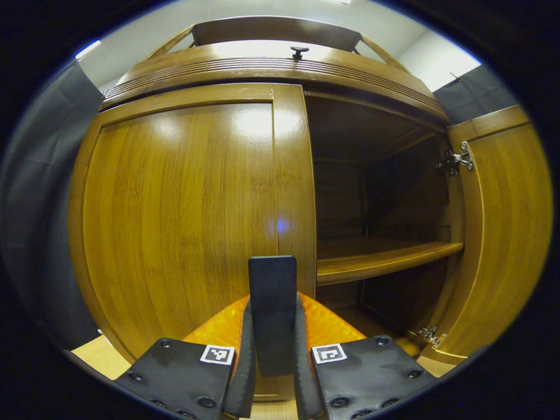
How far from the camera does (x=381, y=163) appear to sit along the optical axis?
43.8cm

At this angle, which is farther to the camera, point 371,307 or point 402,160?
point 371,307

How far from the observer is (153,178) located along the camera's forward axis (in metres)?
0.14

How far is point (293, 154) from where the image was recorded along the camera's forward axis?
15.6 cm

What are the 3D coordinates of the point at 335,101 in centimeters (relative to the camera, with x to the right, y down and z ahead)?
(7.1, -15.6, 19.2)

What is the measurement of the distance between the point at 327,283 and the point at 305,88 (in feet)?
0.80

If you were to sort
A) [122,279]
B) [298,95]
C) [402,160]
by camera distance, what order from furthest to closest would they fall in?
[402,160]
[298,95]
[122,279]

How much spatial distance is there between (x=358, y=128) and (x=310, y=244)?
0.814 feet

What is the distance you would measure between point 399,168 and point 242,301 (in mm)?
437

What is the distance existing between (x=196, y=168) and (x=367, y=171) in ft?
1.68

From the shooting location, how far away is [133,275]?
0.12 metres

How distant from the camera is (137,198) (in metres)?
0.13

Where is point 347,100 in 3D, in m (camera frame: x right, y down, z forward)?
(0.088, -0.158, 0.189)

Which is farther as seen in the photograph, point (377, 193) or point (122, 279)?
point (377, 193)

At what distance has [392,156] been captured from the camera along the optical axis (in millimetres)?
383

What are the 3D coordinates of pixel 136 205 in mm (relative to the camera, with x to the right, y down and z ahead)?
(-127, -5, 131)

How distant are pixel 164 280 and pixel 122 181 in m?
0.11

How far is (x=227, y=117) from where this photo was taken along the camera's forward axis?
152 mm

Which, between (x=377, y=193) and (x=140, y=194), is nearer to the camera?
(x=140, y=194)

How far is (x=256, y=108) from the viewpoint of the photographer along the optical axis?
0.515 feet

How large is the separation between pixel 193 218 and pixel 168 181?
0.04 meters

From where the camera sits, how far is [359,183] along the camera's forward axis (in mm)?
546

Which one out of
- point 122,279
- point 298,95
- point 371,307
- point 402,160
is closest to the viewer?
point 122,279
